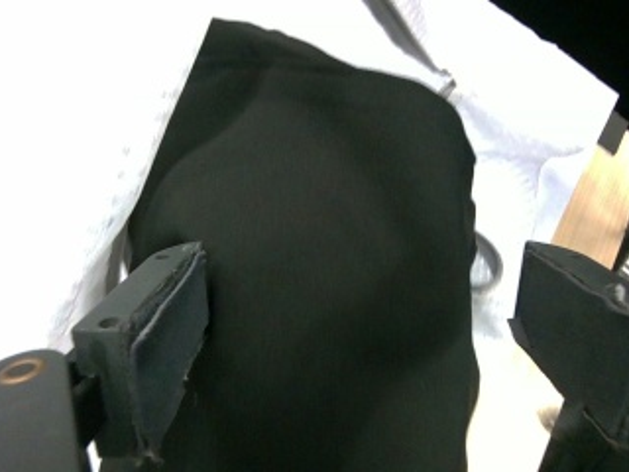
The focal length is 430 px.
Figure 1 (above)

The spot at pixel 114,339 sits 2.6 inches from the camera.
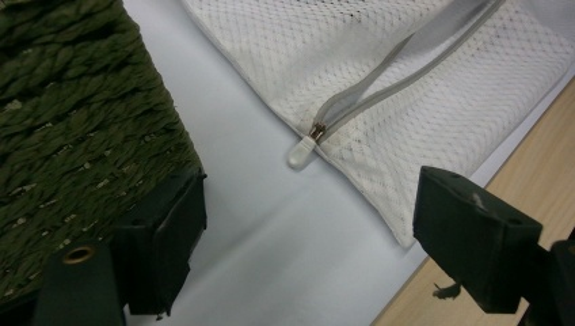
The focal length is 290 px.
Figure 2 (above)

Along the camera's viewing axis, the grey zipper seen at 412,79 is 8.1 inches out.
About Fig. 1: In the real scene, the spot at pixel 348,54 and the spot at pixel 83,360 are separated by 10.3 inches, point to point.
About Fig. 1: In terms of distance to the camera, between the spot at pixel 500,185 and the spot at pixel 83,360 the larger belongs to the spot at pixel 500,185.
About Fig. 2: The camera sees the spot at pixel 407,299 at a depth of 5.9 inches.
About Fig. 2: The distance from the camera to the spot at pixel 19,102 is 2.9 inches.
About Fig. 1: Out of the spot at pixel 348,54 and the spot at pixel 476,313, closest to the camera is the spot at pixel 476,313.
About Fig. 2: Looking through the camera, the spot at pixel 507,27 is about 8.8 inches away.
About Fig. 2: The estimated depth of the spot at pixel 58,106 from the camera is 3.2 inches.
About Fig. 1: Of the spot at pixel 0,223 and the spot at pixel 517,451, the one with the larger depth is the spot at pixel 517,451.
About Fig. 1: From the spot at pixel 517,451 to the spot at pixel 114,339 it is 9.2 inches.
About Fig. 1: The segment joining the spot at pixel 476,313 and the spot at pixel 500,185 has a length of 3.2 inches.
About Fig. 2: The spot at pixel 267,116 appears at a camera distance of 7.5 inches.
